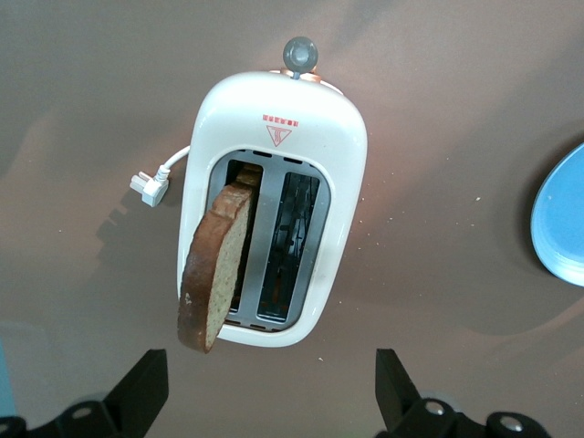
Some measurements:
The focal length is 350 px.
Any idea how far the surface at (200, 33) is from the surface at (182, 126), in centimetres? ~9.8 centimetres
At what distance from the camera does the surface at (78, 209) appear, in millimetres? ~440 millimetres
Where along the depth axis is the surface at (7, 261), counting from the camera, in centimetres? ~47.3 centimetres
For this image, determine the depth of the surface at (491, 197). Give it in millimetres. ~414 millimetres
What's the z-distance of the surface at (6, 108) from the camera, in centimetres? ~39.8 centimetres
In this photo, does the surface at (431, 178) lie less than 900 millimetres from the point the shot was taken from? yes
